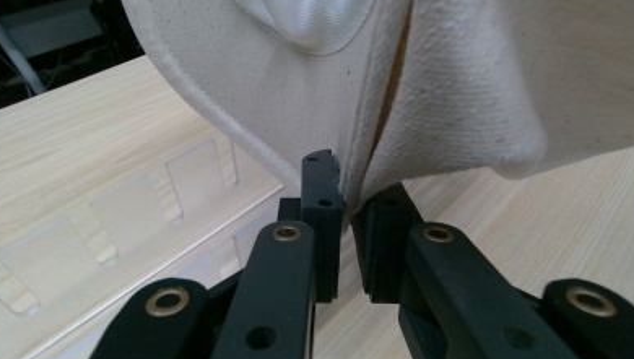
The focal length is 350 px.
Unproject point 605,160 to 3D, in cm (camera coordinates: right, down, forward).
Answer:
(21.8, -1.5, 26.2)

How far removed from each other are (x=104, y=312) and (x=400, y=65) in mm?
207

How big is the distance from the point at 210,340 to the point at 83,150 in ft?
0.991

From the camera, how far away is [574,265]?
20.2cm

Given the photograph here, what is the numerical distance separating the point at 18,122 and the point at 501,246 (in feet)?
1.382

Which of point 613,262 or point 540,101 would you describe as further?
point 613,262

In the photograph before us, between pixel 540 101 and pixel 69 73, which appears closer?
pixel 540 101

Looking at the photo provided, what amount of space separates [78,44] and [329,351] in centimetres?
168.3

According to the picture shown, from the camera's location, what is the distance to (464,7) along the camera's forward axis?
0.059 metres

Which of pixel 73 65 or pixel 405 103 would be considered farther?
pixel 73 65

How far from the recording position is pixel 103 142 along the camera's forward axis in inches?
12.03

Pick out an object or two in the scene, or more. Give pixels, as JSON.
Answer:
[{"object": "clear plastic tray", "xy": [98, 231]}]

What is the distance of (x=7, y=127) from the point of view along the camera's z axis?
32.7 cm

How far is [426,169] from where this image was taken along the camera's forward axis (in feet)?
0.269

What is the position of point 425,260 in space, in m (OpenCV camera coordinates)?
(0.021, 0.016, 0.069)

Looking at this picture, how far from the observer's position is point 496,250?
21.2cm

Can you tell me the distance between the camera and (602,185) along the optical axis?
9.57 inches

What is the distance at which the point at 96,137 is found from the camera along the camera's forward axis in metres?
0.311
